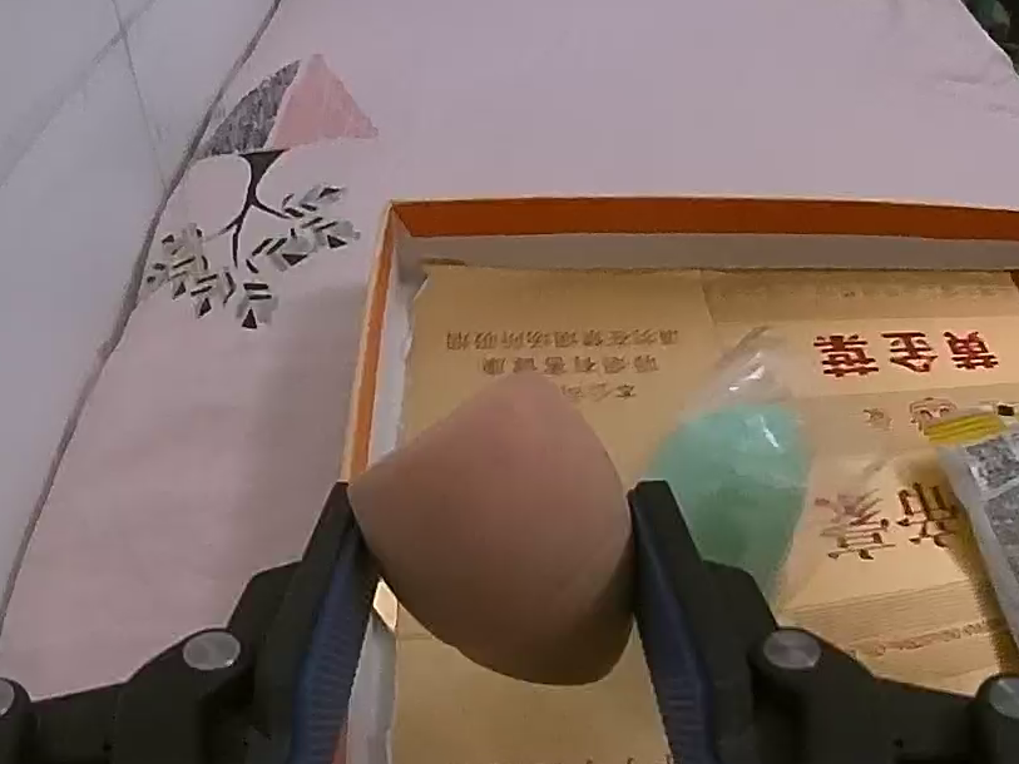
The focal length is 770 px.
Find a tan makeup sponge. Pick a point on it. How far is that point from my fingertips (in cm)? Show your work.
Where the fingertips would meet: pixel (502, 504), depth: about 13.1 cm
Tan makeup sponge: pixel (495, 524), depth: about 9.7 cm
Ahead = object depth - fingertip depth = 9.7 - 13.1 = -3.4 cm
Right of the fingertips: about -0.1 cm
Down from the fingertips: about -0.6 cm
Distance = sqrt(ahead^2 + right^2 + down^2) = sqrt((-3.4)^2 + (-0.1)^2 + (-0.6)^2) = 3.5 cm
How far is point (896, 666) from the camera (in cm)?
16.4
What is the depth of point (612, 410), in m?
0.230
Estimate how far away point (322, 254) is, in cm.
28.6
